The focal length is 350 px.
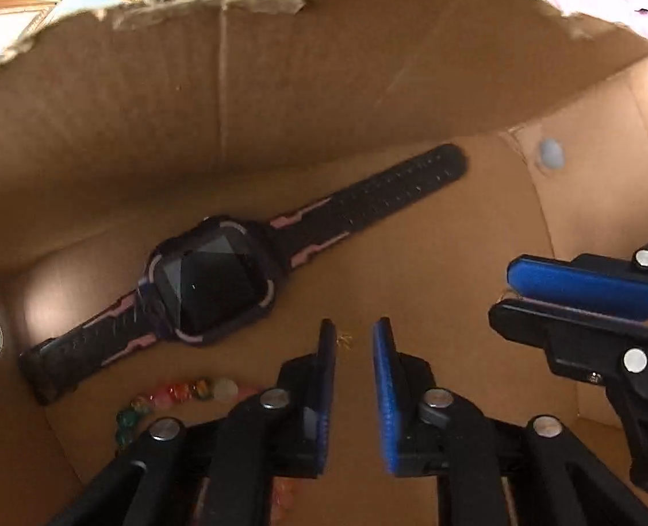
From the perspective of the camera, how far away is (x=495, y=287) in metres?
0.172

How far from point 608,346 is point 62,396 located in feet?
0.649

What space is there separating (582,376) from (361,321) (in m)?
0.094

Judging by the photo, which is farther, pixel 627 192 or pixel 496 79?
pixel 627 192

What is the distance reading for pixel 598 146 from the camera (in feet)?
0.432

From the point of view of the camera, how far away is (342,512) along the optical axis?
142 mm

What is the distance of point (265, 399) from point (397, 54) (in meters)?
0.088

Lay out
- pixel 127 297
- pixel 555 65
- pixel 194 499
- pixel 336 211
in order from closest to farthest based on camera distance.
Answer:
pixel 194 499, pixel 555 65, pixel 127 297, pixel 336 211

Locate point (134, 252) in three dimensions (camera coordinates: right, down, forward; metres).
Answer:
(-0.077, -0.003, 0.128)

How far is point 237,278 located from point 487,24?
11.4 centimetres

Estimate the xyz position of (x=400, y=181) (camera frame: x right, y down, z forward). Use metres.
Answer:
(0.035, -0.038, 0.157)

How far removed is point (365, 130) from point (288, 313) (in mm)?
78

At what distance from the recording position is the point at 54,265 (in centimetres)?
11.7

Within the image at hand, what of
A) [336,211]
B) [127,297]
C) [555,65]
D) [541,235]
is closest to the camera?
[555,65]

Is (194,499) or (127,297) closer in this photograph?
(194,499)

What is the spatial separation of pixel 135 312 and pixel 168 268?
0.076 feet

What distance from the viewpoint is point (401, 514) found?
14.9 centimetres

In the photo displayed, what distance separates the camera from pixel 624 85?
103 mm

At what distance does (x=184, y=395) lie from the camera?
0.127 m

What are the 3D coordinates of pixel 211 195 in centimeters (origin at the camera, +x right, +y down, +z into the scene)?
(-4.6, -2.7, 13.7)

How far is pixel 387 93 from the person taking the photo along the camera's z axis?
93mm

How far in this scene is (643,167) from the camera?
0.364 ft

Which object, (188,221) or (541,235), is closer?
(188,221)
